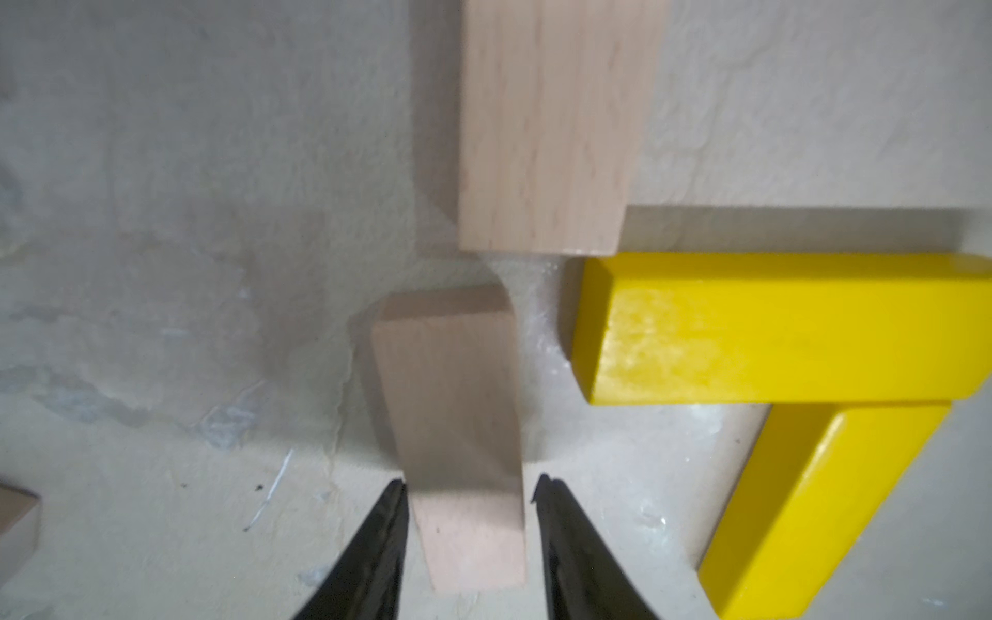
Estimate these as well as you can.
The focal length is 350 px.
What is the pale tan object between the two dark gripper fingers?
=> A wooden block
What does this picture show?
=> A close view from above of two dark gripper fingers around a plain wooden block on a worn grey surface, with more plain and yellow blocks nearby.
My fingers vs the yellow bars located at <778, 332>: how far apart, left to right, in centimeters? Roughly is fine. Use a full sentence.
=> The left-right offset of the yellow bars located at <778, 332> with respect to the end effector is 6 cm to the right.
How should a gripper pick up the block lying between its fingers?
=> Centre the fingers on its two long sides and close gently, keeping clear of the neighbouring blocks.
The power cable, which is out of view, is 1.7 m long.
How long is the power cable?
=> 1.7 m
